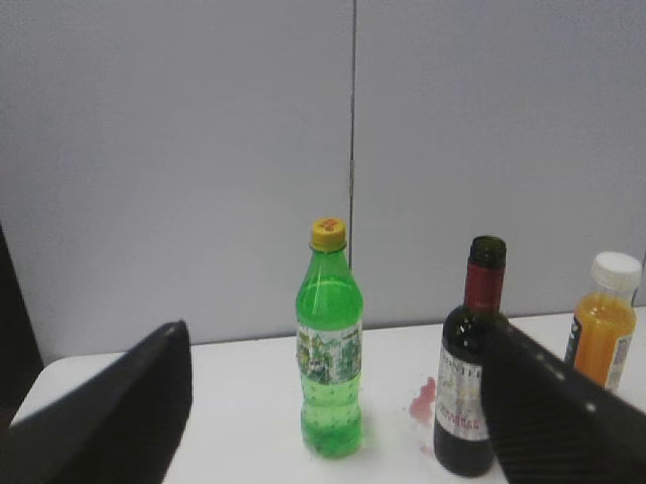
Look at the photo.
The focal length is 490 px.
* **fingertip-to-red spill located at (423, 402) displacement (metres):** right by 0.098, down by 0.282, forward by 0.324
* **left or right from the gripper to the wine bottle located at (469, 394):** right
* **remaining fingertip advance to the wine bottle located at (469, 394) (metres):** 0.234
* **Cam view up-or-down from the gripper's centerline for the wine bottle located at (469, 394):** down
